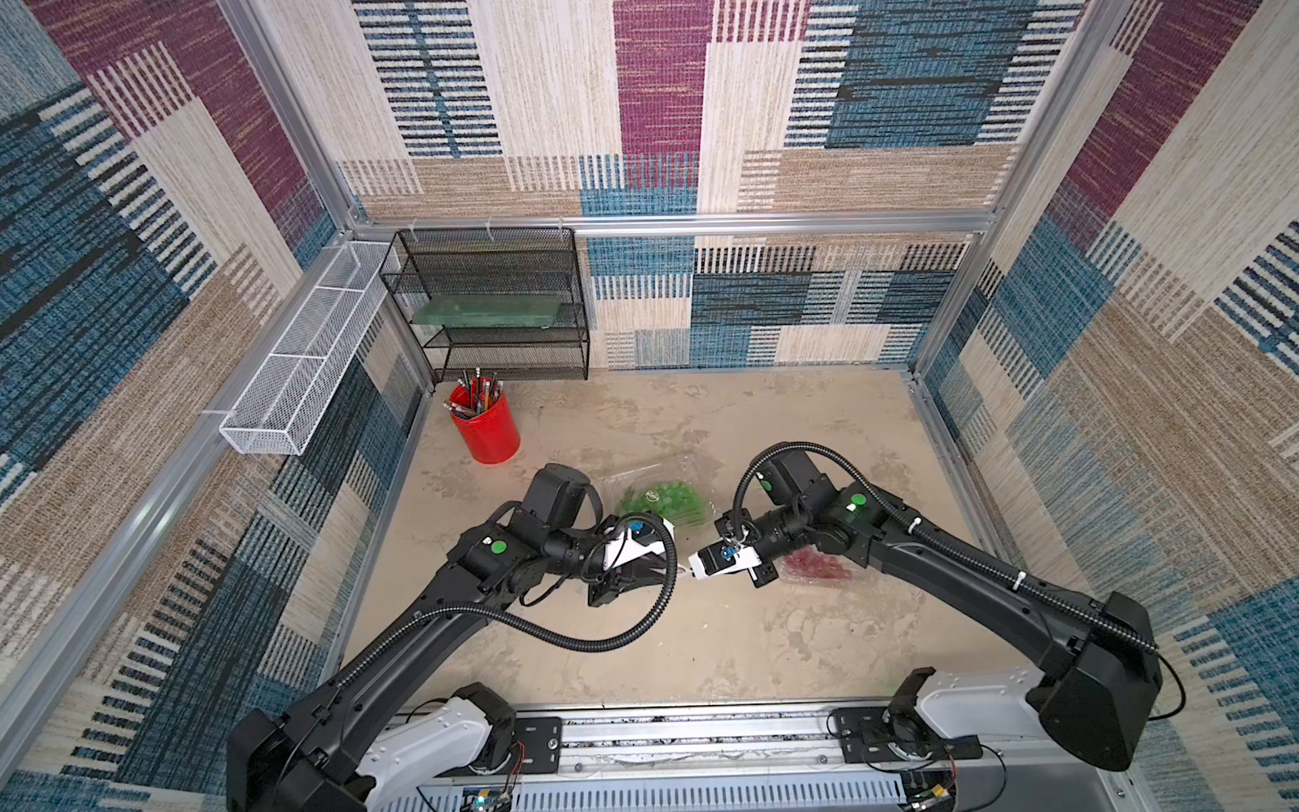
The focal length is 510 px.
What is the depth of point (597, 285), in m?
1.095
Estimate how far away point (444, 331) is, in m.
1.137
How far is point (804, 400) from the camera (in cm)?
118.3
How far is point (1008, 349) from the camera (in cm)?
96.5
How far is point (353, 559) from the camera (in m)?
0.957
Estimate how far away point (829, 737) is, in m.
0.755
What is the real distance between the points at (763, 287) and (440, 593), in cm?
87.8
